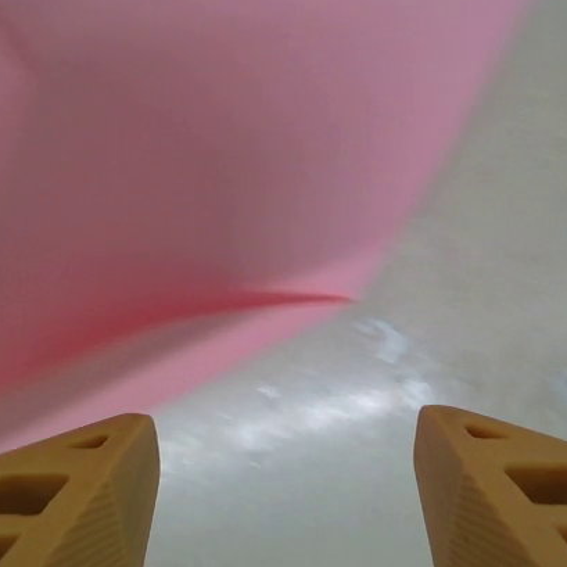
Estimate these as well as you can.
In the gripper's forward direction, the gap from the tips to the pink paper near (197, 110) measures 6 centimeters.
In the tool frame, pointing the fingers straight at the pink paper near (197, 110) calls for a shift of 2 centimeters to the left and 4 centimeters up.
